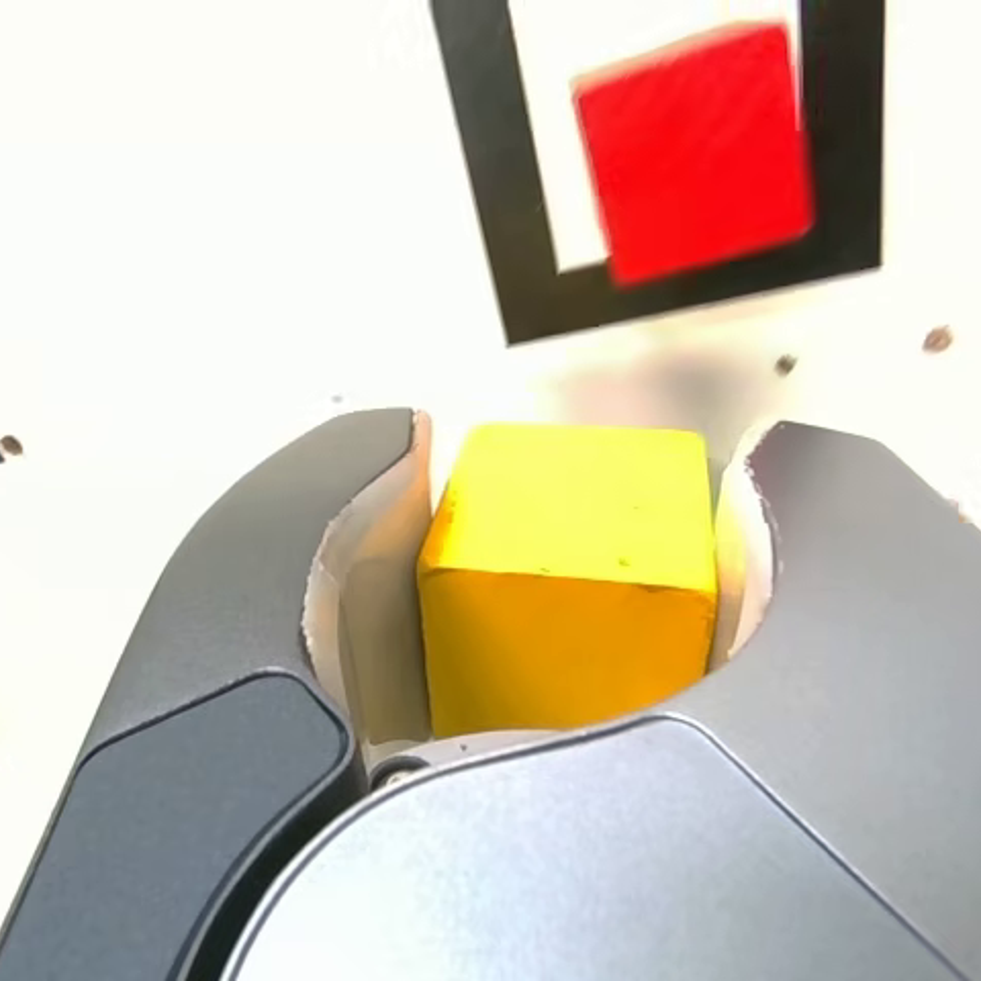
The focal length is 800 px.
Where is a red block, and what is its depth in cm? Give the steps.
Position in the image: (691, 127)
Opposite edges: (676, 43), (721, 257)
Apparent size = sqrt((721 - 676)**2 + (257 - 43)**2) = 219 px
True size ~ 4.2 cm
Distance from the camera = focal length * true size / apparent size = 800 * 4.2 / 219 = 15.3 cm
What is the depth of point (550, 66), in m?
0.186
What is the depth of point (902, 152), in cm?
18.7
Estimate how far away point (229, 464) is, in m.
0.253
